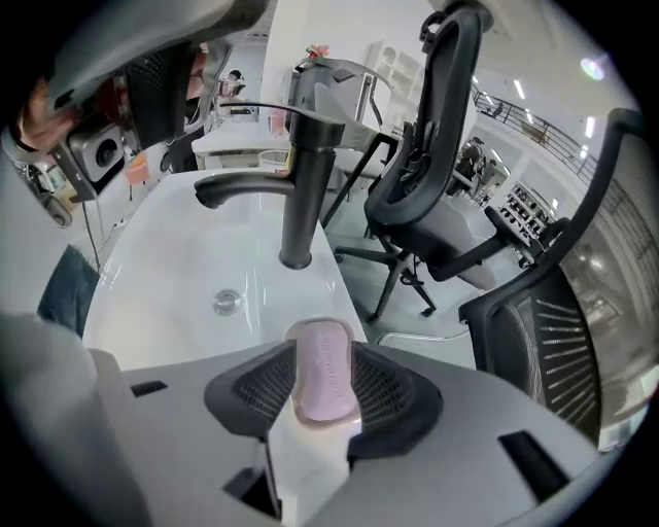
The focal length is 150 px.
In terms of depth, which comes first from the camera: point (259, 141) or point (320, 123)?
Point (320, 123).
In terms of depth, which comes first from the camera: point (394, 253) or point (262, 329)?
Point (262, 329).
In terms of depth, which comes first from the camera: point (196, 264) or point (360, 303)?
Point (196, 264).
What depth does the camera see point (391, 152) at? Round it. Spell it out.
Fifty-nine centimetres.
